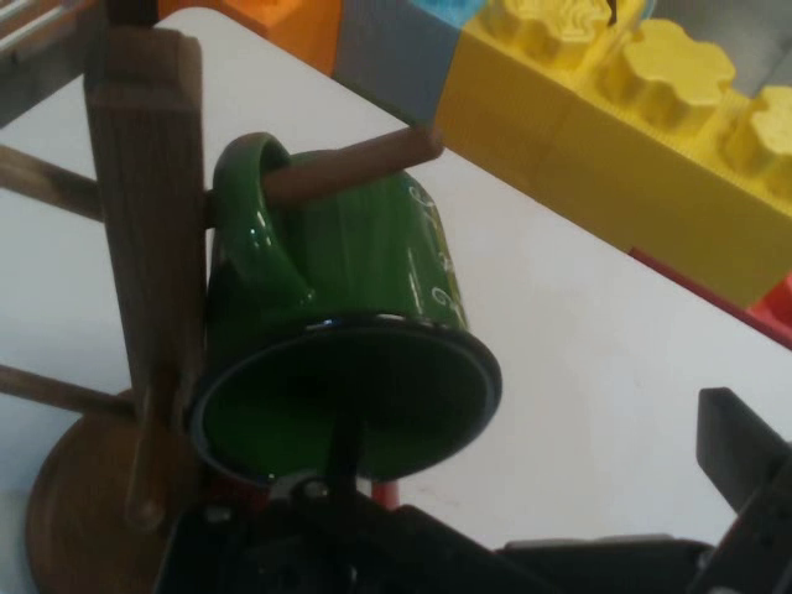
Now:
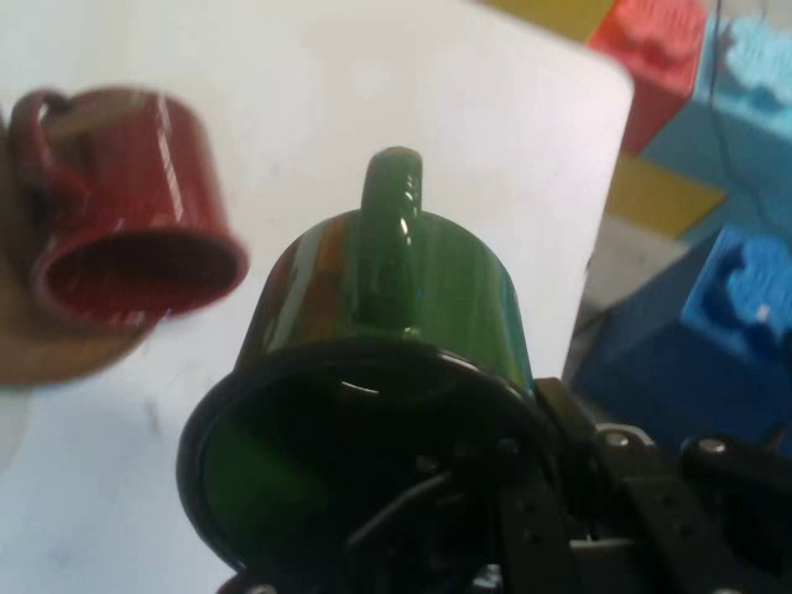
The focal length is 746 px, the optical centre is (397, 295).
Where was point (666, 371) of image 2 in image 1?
out of view
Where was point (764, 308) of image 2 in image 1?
out of view
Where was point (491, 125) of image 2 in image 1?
[663, 444]
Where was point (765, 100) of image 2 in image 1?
out of view
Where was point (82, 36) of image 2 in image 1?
hidden
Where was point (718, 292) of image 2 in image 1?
out of view
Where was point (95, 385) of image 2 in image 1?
out of view
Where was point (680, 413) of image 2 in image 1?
out of view
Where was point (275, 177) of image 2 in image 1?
hidden
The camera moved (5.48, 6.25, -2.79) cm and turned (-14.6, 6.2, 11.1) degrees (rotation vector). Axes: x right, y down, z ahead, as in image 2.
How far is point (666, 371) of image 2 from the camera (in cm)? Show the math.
Same point in image 1: out of view, so can't triangulate
Depth by eye ~ 124.7 cm
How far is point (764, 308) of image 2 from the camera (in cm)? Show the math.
Same point in image 1: out of view, so can't triangulate
Depth by eye ~ 115.3 cm
